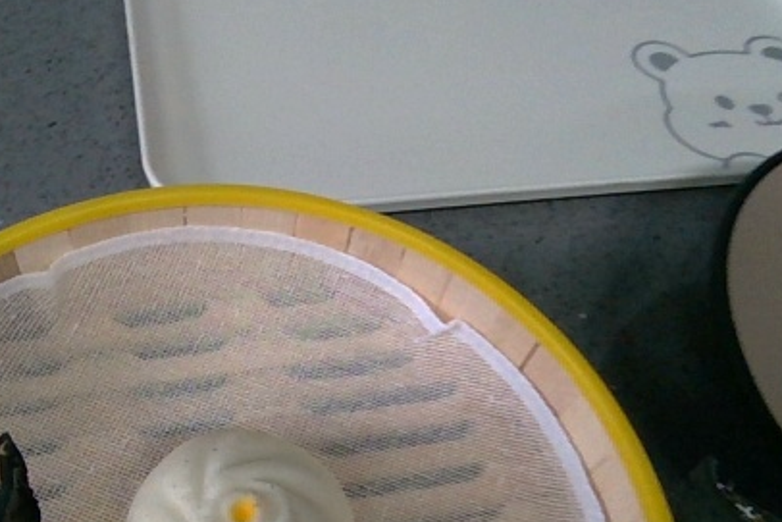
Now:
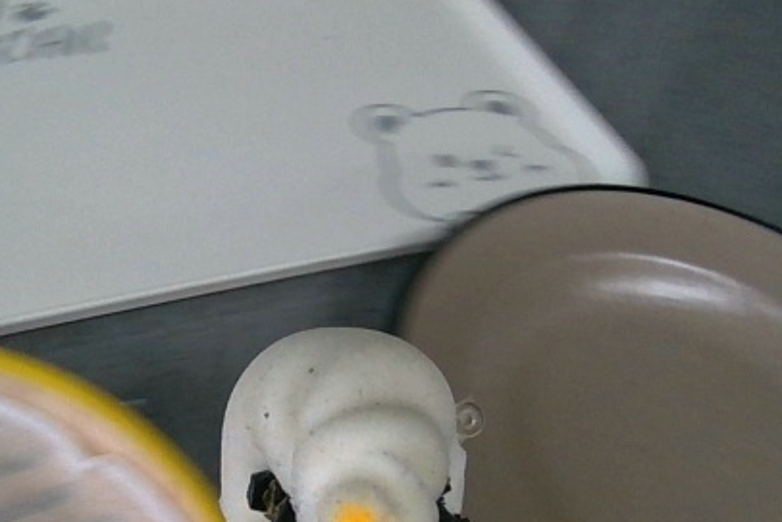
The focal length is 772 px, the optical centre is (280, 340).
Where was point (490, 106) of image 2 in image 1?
[767, 52]
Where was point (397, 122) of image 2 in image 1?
[673, 60]
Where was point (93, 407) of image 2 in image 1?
[463, 274]
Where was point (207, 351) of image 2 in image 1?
[501, 255]
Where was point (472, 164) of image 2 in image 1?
[750, 108]
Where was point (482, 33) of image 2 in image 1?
out of view
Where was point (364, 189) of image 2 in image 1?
[642, 122]
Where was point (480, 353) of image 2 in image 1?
out of view
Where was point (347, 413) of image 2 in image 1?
moved
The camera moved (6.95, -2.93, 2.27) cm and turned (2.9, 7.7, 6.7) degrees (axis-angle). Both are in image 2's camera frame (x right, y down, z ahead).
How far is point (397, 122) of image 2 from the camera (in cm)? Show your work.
Match in image 1: (673, 60)
Lens distortion: small
With the camera's turn undone = (673, 60) rotated by (-2.9, -7.7, -6.7) degrees = (515, 82)
Disparity in x = 515 − 397 = 118 px
Pixels from centre = 515 − 280 = 235 px
Depth = (focal length × move right − pixels from centre × move ahead) / disparity = (772 × 6.95 − 235 × 2.27) / 118 = (5365.4 − 533.45) / 118 = 4831.95 / 118 = 40.9 cm
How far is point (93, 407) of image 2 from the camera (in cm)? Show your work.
Match in image 1: (463, 274)
Lens distortion: small
With the camera's turn undone = (463, 274) rotated by (-2.9, -7.7, -6.7) degrees = (350, 300)
Disparity in x = 350 − 93 = 257 px
Pixels from centre = 350 − 280 = 70 px
Depth = (focal length × move right − pixels from centre × move ahead) / disparity = (772 × 6.95 − 70 × 2.27) / 257 = (5365.4 − 158.9) / 257 = 5206.5 / 257 = 20.3 cm
